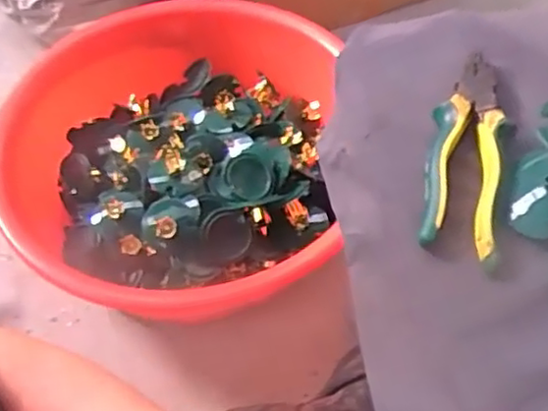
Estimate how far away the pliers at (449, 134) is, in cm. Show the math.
Edge pixels: (494, 70), (476, 254)
Actual span across the line of sight: about 13.8 cm
Span in pixels = sqrt((494 - 476)^2 + (254 - 70)^2) = 185 px
Focal length: about 640 px
Depth = focal length * actual span / span in pixels = 640 * 13.8 / 185 = 47.7 cm
